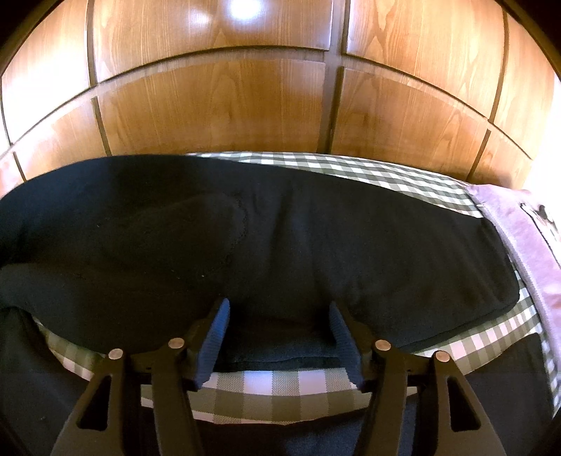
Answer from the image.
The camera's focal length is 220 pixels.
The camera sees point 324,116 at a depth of 291 millimeters.
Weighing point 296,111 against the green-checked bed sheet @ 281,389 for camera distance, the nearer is the green-checked bed sheet @ 281,389.
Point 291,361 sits 106 millimeters from the camera.
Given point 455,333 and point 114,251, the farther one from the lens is point 114,251.
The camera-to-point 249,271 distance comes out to 136 millimeters.
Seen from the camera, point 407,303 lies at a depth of 123 millimeters.
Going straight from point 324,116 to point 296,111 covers 46 millimeters.
